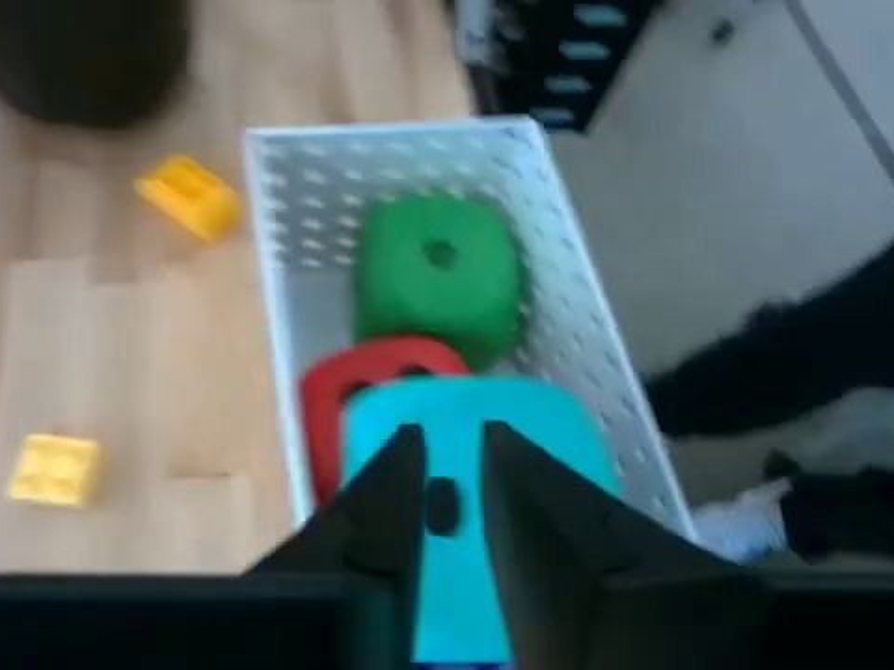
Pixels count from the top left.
Query: A laser rangefinder at the camera fires one pulse that strikes both the yellow block located at (181, 187) and the teal soft die located at (451, 406). Does the reflection off the yellow block located at (181, 187) come back later?
Result: yes
Query: If someone wants to set a spoon beside the yellow block located at (181, 187) on the same side as the gripper, which side, right or left, in the camera's view should they use?
Result: right
Query: To make the red soft die located at (384, 360) bump the yellow block located at (181, 187) by a sideways shove, should the shove go rightward or leftward, as the camera sees it?
Result: leftward
Query: If the red soft die located at (384, 360) and the teal soft die located at (451, 406) swapped places, would the red soft die located at (384, 360) end up closer to the camera than it is now?
Result: yes
